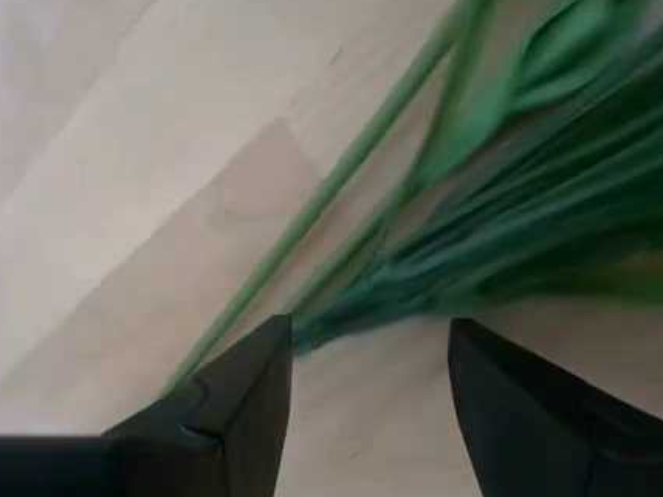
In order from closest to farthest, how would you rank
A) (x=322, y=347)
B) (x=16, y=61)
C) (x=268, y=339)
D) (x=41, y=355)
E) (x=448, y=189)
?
1. (x=268, y=339)
2. (x=448, y=189)
3. (x=322, y=347)
4. (x=16, y=61)
5. (x=41, y=355)

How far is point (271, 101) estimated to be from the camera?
0.402ft

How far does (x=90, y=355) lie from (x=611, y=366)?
6.32 inches

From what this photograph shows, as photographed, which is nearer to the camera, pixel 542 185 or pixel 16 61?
pixel 542 185

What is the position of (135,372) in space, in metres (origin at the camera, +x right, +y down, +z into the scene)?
(-0.066, 0.042, 0.166)

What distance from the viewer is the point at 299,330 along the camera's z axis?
0.133 meters

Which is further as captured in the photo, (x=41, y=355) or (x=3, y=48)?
(x=41, y=355)

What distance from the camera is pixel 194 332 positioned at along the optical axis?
15.1 cm

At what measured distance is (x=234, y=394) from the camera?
0.068 metres

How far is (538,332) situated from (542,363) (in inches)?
1.03

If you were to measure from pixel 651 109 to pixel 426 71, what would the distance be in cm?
4.2

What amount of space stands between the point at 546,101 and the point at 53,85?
0.467 feet

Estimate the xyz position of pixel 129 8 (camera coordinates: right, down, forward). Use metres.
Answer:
(-0.055, -0.065, 0.135)

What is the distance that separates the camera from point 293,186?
125 millimetres

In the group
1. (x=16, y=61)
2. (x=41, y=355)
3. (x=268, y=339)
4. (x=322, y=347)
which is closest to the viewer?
(x=268, y=339)

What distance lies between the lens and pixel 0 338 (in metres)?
0.198

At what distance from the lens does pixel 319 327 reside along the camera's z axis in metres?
0.130

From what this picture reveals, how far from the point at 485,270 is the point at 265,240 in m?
0.056

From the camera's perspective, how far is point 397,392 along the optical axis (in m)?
0.125

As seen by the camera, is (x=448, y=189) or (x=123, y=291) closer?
(x=448, y=189)

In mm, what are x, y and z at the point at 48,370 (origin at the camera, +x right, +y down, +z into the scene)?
(-108, 47, 189)

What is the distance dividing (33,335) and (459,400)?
16.5 cm

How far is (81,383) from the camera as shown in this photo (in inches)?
7.12
